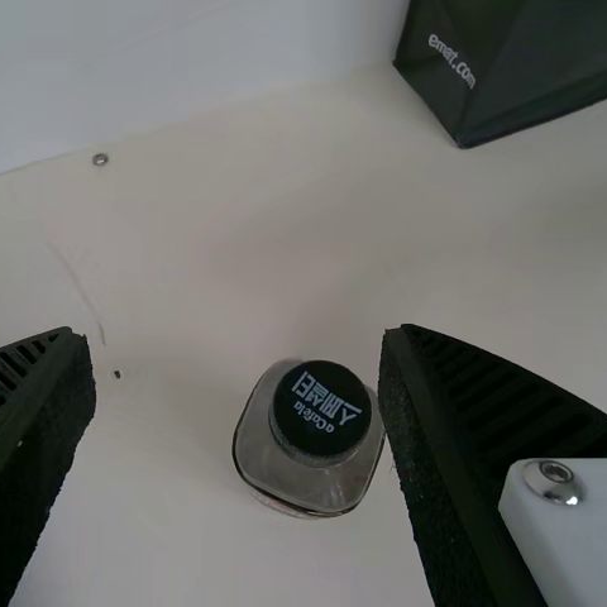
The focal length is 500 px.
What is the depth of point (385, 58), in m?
0.505
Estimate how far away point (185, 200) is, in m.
0.429
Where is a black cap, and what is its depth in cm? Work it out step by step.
Position in the image: (321, 410)
Opposite edges: (304, 462), (337, 365)
Apparent size = √((337 − 304)² + (462 − 365)²) = 102 px
True size ≈ 3.9 cm
Depth = focal length × true size / apparent size = 500 × 3.9 / 102 = 19.1 cm
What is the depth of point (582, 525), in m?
0.061
